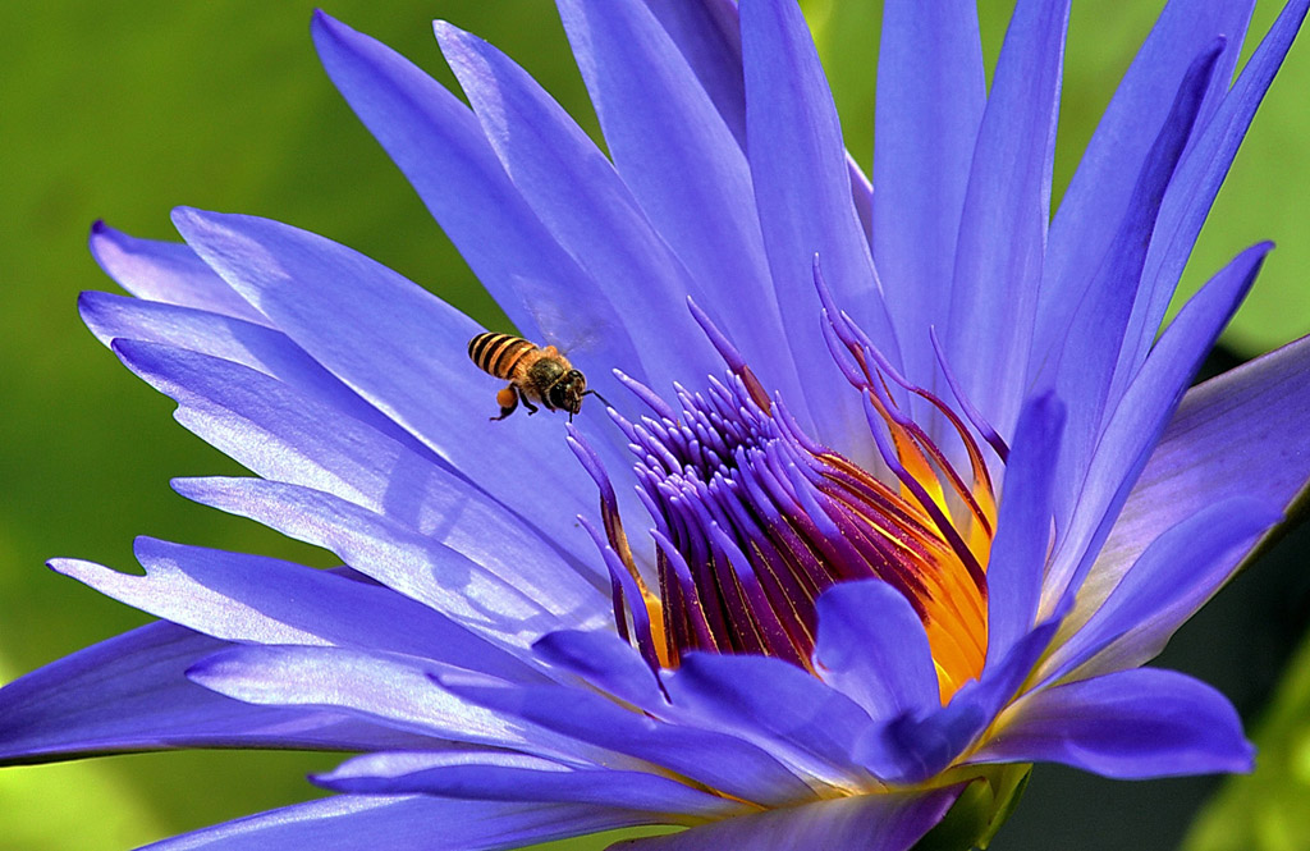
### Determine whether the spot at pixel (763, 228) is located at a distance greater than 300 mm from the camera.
no

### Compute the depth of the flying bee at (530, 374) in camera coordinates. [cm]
15.6 cm

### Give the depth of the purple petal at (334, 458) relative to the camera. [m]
0.153 m

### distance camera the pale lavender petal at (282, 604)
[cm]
14.1 cm

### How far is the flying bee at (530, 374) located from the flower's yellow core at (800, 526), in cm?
2.6 cm

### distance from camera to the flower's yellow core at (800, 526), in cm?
15.2 cm

